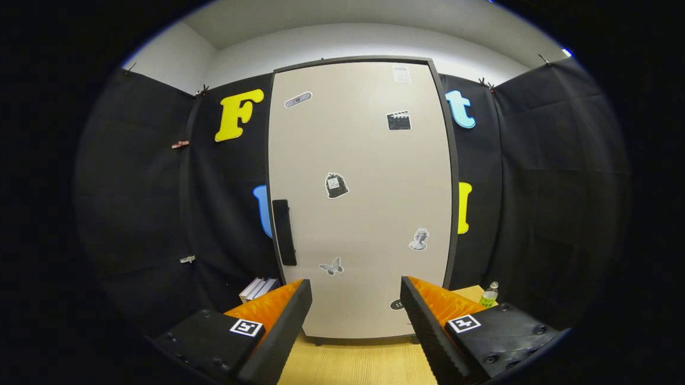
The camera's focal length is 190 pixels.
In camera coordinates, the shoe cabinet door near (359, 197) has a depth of 14 in.
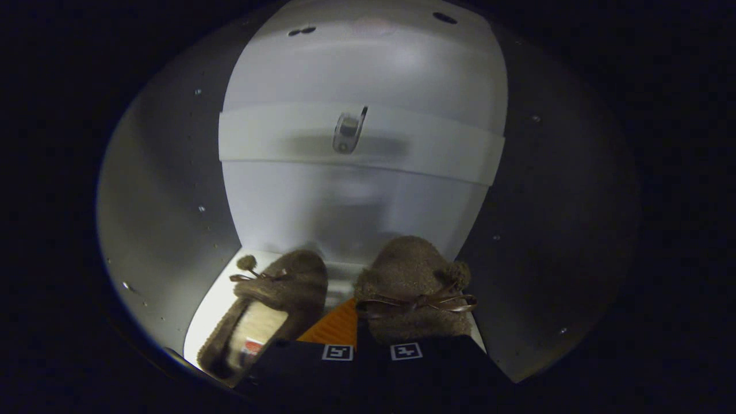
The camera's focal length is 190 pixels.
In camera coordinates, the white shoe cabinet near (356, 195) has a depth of 8 in.
